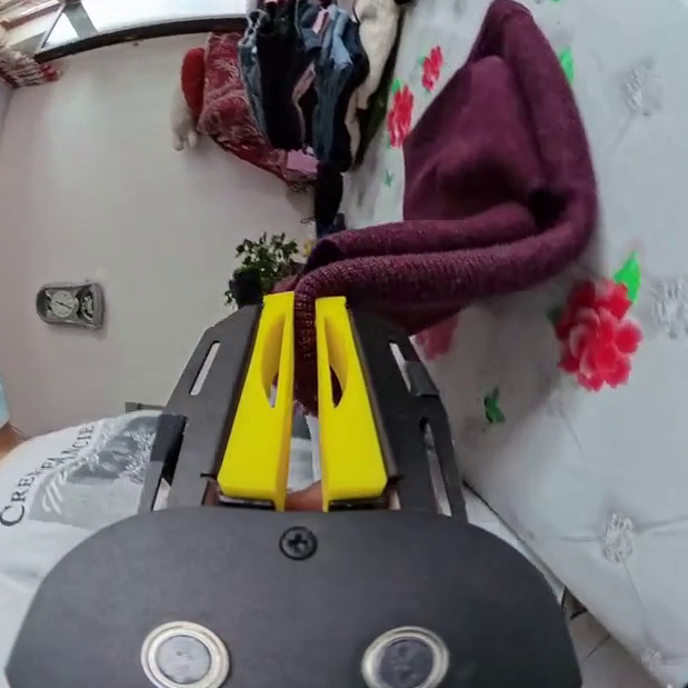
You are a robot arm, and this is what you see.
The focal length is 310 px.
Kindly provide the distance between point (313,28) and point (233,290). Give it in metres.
1.29
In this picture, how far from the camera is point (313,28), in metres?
0.59
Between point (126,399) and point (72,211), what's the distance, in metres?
1.58
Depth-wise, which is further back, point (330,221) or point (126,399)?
point (126,399)
